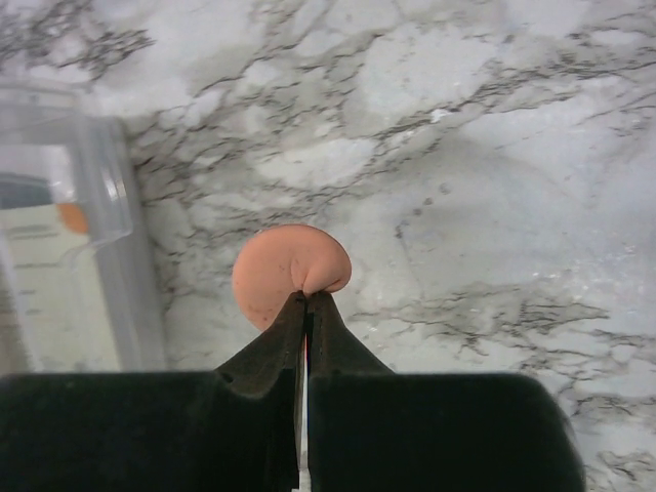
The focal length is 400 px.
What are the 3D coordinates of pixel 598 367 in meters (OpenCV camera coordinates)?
(0.137, 0.061, 0.204)

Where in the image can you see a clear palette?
[62,257]

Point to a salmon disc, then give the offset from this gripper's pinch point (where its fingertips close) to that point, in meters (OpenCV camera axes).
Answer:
[289, 269], offset (-0.009, -0.012, -0.004)

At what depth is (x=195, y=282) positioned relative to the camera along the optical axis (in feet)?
0.950

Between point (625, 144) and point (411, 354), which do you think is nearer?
point (625, 144)

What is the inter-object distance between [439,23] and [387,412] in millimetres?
210

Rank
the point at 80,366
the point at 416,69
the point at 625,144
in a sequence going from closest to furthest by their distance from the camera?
the point at 625,144
the point at 416,69
the point at 80,366

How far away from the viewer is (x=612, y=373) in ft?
0.662

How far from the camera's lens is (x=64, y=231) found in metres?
0.206

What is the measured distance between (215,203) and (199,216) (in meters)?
0.017

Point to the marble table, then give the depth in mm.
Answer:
(492, 185), 203 mm

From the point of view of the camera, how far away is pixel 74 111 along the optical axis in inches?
9.21

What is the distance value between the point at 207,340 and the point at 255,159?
0.461 feet

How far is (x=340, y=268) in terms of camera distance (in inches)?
5.59

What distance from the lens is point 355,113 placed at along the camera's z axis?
0.220 meters

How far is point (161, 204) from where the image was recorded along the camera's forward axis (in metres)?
0.285

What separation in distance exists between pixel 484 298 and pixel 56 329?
23.9cm

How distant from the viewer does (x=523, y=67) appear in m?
0.186

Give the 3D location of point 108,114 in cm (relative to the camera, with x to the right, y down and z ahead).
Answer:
(-15.9, -9.6, 28.4)

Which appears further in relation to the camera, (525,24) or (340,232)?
(340,232)
